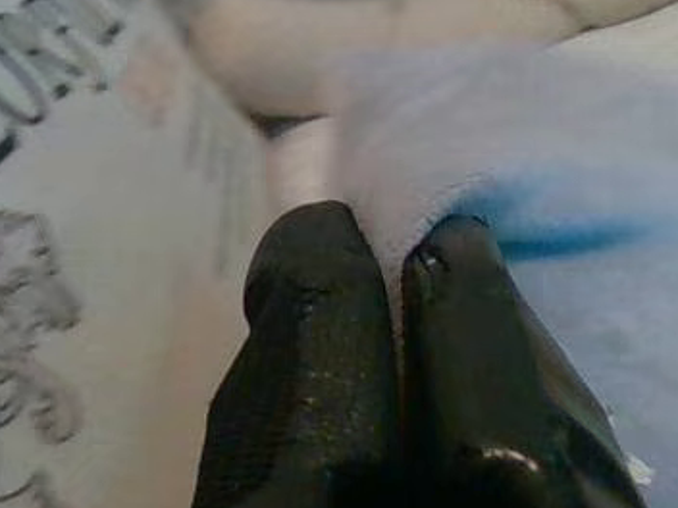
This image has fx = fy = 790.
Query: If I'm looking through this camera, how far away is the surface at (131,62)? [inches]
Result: 20.8 in
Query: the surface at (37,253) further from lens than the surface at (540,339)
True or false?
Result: true
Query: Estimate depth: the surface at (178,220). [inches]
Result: 17.3 in
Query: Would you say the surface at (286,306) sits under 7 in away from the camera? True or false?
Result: true
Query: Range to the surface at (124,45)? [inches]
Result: 21.2 in
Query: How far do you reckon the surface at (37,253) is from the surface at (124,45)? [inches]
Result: 10.9 in
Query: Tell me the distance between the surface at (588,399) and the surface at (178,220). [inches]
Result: 15.3 in
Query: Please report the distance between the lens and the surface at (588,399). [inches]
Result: 2.7 in
